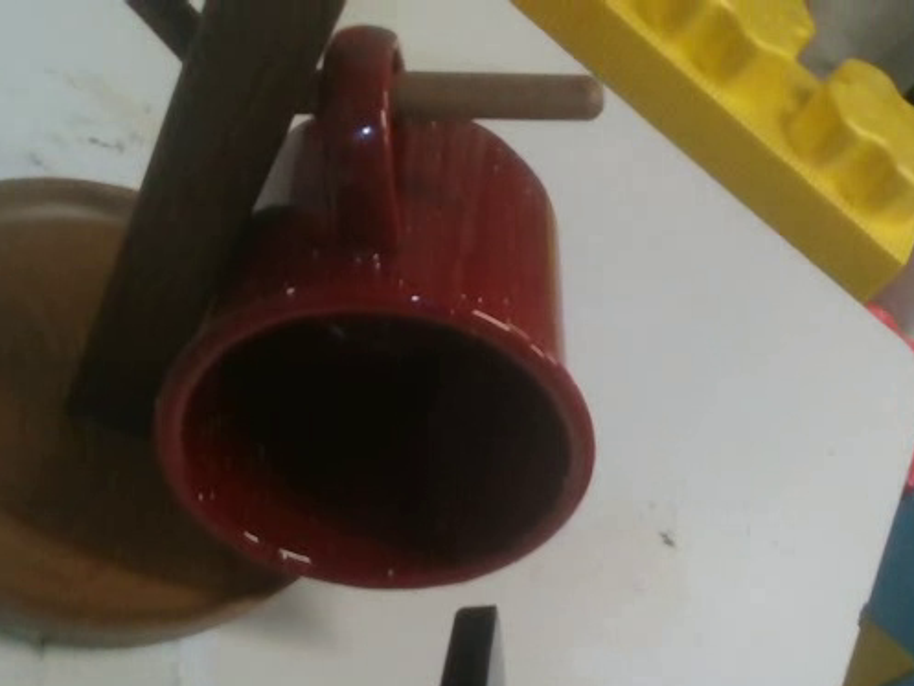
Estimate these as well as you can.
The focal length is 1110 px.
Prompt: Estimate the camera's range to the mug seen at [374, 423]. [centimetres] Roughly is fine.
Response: approximately 33 cm

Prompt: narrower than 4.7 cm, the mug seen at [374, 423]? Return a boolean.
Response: false

